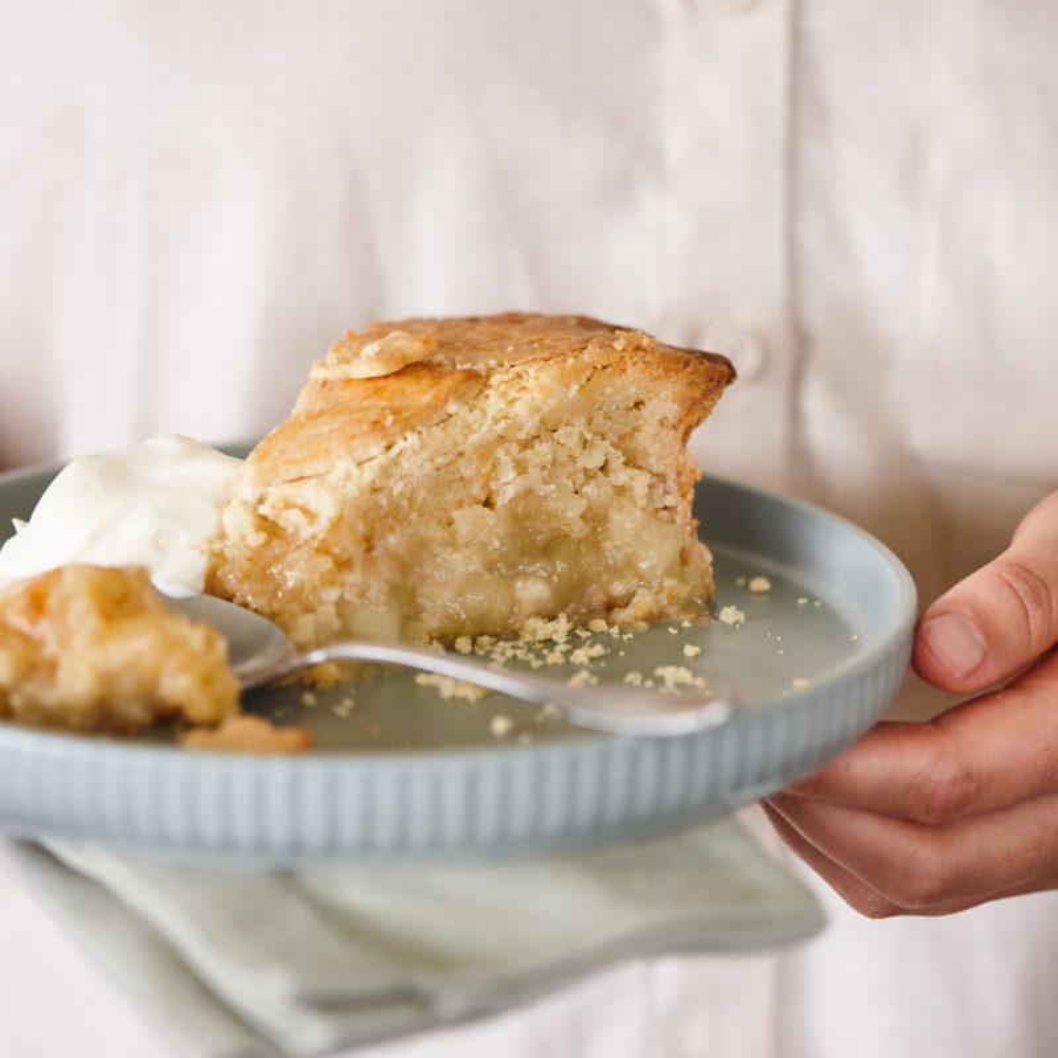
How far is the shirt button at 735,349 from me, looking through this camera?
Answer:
Maybe 43.2 centimeters.
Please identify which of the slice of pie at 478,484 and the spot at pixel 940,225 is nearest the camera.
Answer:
The slice of pie at 478,484 is closer.
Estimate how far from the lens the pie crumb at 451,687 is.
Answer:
It's roughly 33.1 centimeters from the lens.
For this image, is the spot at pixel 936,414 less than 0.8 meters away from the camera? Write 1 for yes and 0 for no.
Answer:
1
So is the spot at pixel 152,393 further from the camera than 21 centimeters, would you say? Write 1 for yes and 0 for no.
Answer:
1
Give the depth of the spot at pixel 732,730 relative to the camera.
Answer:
The camera is 29.1 centimeters from the spot at pixel 732,730.
